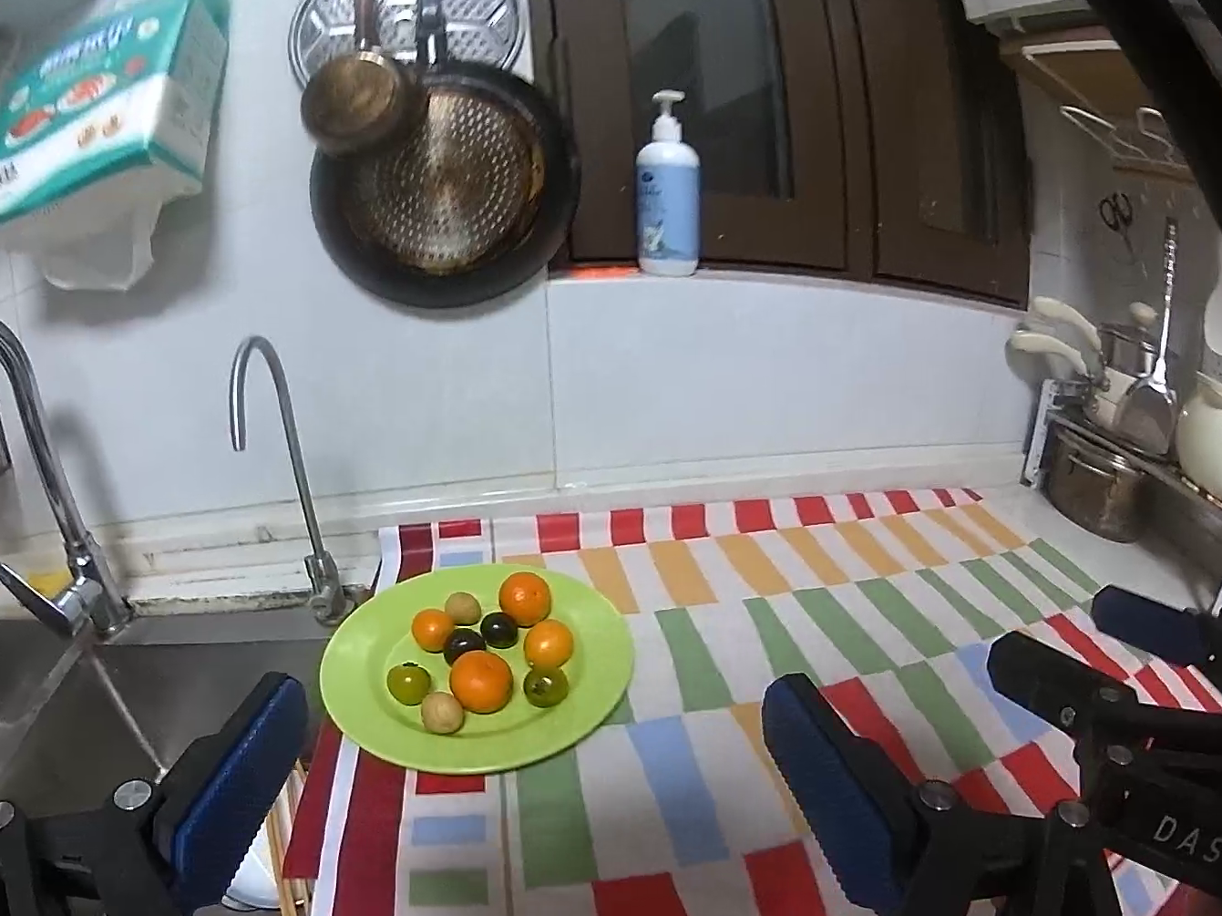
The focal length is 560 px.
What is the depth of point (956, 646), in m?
0.353
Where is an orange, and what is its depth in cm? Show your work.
Position in the image: (477, 674)
Edge pixels: (449, 682), (512, 682)
Size in the image = 512 - 449 = 63 px
True size ≈ 3.9 cm
Distance from the camera = focal length × true size / size in the image = 560 × 3.9 / 63 = 34.7 cm
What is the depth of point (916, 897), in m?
0.045
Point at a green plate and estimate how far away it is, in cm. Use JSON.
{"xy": [371, 642], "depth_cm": 40.4}
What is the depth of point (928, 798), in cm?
6.2
